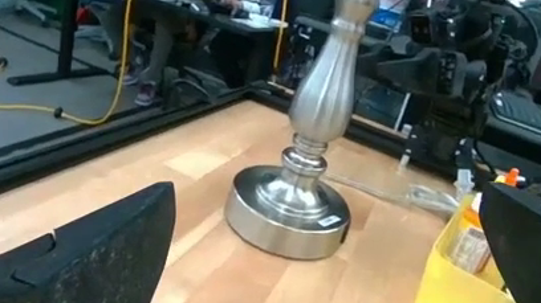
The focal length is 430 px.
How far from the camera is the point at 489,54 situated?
0.60 m

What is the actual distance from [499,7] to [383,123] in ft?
1.24

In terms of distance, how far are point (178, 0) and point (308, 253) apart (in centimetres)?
209.0

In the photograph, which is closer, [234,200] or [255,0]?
[234,200]

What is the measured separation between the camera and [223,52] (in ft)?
9.84

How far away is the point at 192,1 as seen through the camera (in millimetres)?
2281

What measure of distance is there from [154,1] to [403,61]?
193.5 centimetres

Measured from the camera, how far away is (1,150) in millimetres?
1950

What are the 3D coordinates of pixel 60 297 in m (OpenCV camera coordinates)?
(-0.031, 0.021, 0.065)

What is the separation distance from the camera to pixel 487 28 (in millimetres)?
562

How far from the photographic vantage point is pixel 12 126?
7.285 ft

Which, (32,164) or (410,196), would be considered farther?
(410,196)

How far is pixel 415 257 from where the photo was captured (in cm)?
48.4

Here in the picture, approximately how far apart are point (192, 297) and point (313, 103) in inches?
7.72

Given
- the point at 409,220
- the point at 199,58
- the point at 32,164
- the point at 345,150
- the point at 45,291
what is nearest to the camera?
the point at 45,291

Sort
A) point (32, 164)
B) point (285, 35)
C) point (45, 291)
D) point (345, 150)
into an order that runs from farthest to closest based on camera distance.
point (285, 35), point (345, 150), point (32, 164), point (45, 291)

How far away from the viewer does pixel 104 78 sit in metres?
3.18

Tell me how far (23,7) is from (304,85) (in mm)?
4087

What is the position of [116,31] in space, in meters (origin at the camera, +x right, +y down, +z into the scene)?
(-1.066, -0.839, 2.968)

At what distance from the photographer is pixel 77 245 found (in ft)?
0.24

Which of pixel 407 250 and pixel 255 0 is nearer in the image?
pixel 407 250

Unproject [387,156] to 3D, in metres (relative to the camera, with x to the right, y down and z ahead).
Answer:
(0.213, 0.009, 0.772)

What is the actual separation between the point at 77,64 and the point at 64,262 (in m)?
3.57
